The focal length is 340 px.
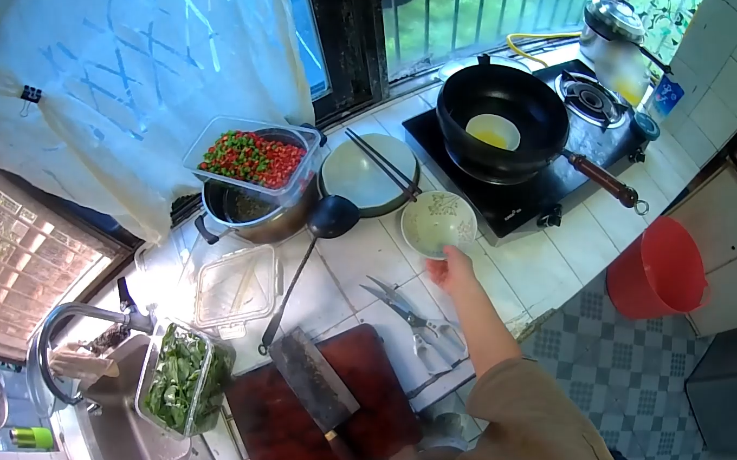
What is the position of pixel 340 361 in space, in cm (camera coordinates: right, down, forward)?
(-5.5, 24.1, 58.5)

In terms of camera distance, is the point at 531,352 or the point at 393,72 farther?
the point at 531,352

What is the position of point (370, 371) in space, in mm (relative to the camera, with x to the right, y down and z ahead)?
(2, 255, 566)

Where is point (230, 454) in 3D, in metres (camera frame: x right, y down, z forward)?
(-0.299, 0.448, 0.532)

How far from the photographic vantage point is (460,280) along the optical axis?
511 mm

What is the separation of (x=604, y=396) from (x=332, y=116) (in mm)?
1504

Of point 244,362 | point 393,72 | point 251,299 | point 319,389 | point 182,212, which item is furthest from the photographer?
point 393,72

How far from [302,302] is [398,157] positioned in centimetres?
35.3

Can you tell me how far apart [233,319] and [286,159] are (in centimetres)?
32.7

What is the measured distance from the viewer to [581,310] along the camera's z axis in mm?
1220

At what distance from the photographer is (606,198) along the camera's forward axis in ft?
2.14

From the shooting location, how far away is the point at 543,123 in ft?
2.00

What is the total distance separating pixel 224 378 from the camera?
23.38 inches

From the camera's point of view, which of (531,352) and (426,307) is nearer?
(426,307)

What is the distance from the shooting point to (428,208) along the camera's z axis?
673 mm

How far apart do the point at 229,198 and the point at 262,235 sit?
0.16 meters

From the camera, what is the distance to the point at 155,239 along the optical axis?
2.019 feet

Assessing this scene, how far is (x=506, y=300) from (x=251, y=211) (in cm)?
58.8

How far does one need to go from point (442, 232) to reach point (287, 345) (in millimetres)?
381

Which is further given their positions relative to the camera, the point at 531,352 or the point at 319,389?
the point at 531,352

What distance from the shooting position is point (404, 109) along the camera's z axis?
2.865 ft

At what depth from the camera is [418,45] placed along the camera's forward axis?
0.88 metres

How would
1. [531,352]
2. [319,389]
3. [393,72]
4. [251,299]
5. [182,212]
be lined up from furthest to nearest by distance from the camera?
[531,352] > [393,72] > [182,212] > [251,299] > [319,389]
